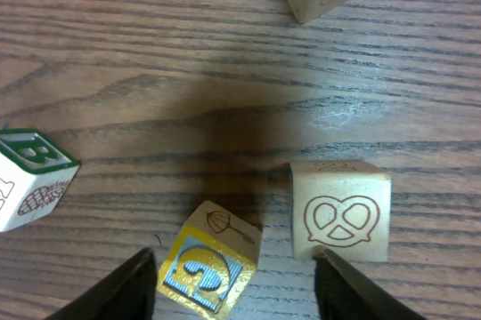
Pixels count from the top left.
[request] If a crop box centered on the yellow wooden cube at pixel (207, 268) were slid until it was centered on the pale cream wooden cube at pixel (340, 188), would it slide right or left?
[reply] right
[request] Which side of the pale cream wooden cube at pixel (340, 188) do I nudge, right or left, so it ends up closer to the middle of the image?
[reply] right
